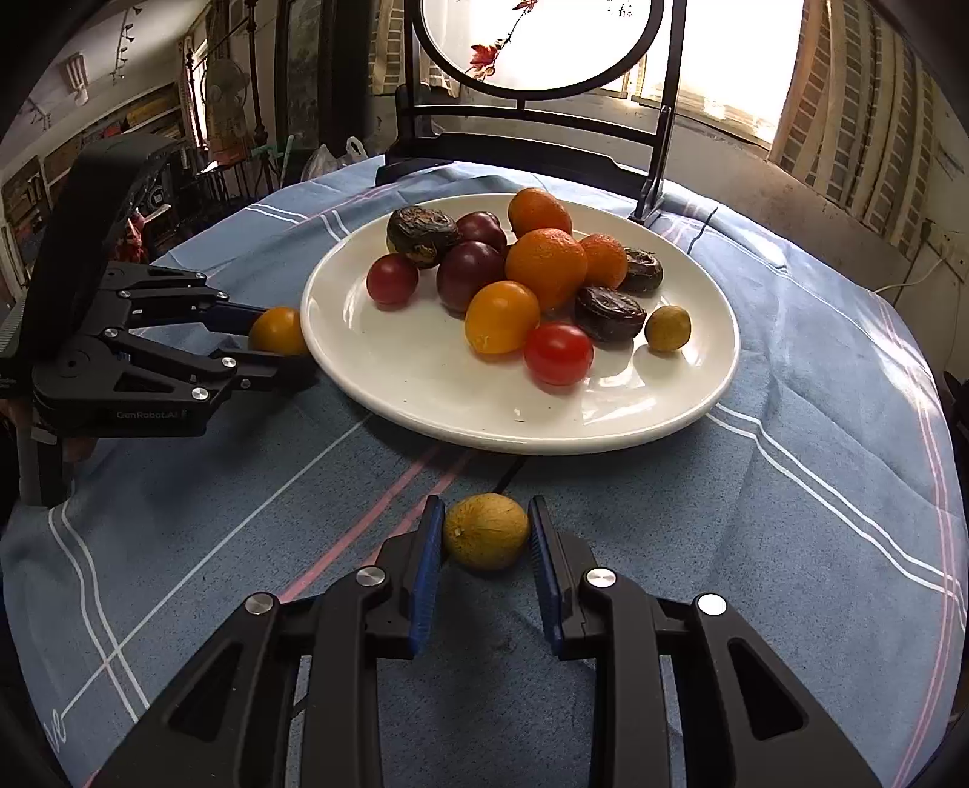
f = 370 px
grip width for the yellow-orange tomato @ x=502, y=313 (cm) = 3.6
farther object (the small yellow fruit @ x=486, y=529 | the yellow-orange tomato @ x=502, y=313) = yellow-orange tomato
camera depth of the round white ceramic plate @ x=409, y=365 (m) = 0.184
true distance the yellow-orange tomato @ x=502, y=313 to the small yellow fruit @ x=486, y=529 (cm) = 10.5
